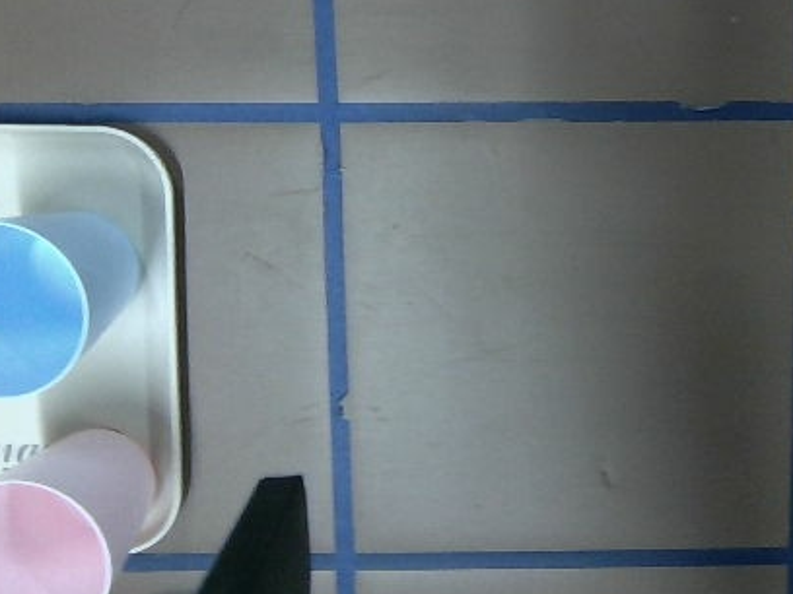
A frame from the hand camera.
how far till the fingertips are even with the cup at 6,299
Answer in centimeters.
roughly 26.3 centimeters
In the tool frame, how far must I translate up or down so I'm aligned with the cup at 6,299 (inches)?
1.4 inches down
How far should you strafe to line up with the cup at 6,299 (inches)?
9.9 inches left
